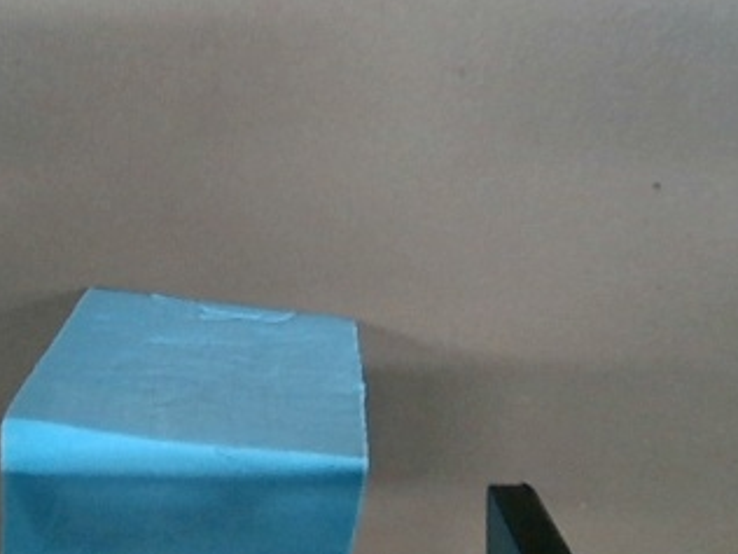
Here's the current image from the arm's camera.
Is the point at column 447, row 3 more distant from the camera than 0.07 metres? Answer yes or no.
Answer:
Yes
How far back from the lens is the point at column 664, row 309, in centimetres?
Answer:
I'd say 20.8 centimetres.
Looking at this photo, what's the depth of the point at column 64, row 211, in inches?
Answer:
I'd say 7.6 inches.
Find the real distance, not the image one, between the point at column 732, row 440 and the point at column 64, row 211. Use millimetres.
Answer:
The distance is about 160 millimetres.
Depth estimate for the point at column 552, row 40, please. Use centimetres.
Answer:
Depth: 18.6 centimetres.
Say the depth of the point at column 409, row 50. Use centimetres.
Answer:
Maybe 18.5 centimetres.
